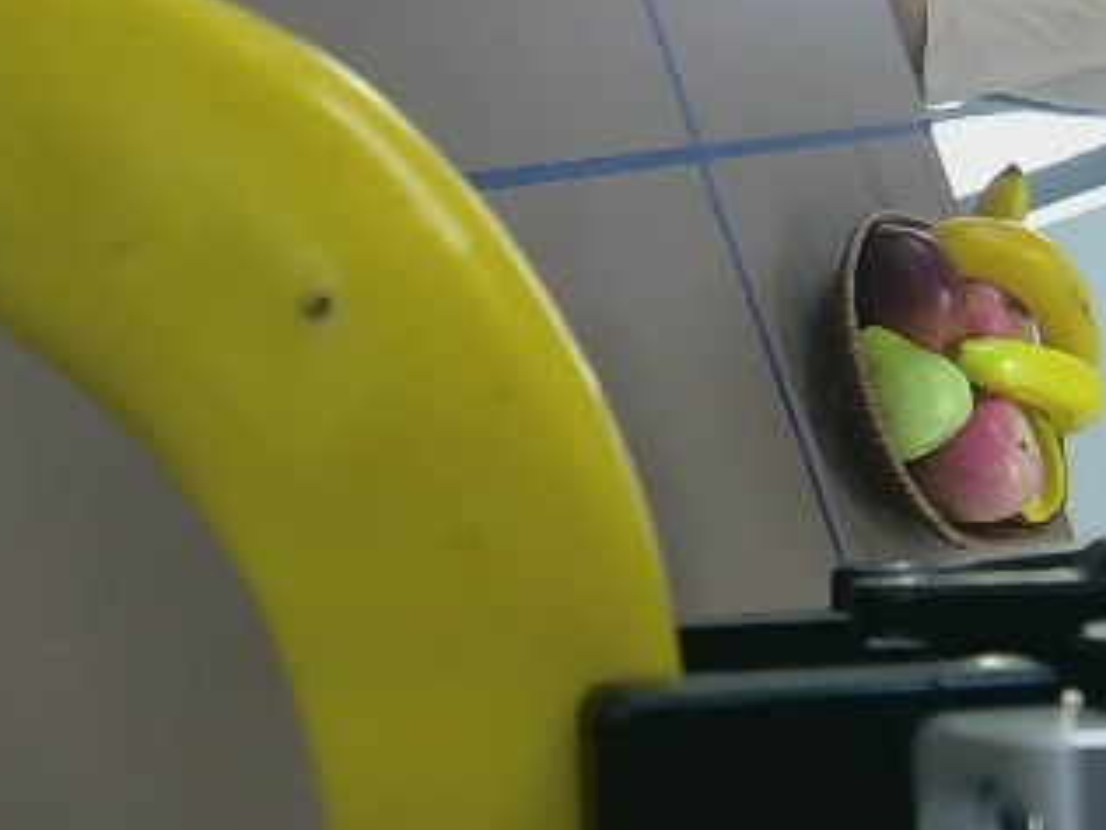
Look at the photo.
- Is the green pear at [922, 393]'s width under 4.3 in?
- yes
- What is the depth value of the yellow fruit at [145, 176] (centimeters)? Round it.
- It's about 13 cm away.
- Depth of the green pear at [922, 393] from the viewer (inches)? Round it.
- It's about 39 in away.
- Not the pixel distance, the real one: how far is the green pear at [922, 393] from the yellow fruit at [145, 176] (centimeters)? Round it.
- Somewhere around 93 cm.
